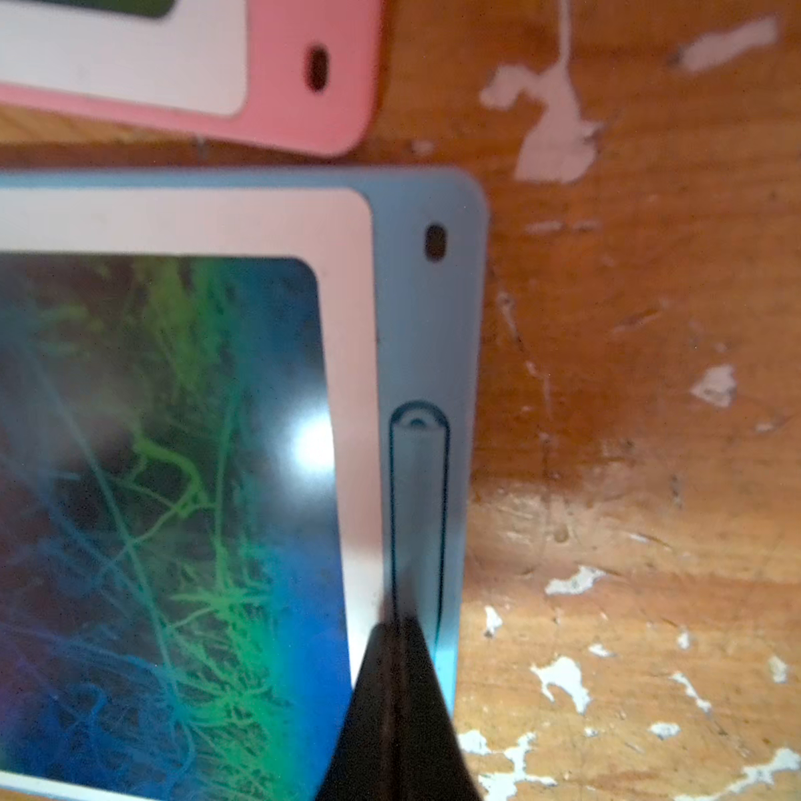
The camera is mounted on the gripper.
Prompt: gap between jaw tips and the stylus seen at <418, 512>?
A: 58 mm
B: 33 mm
Response: B: 33 mm

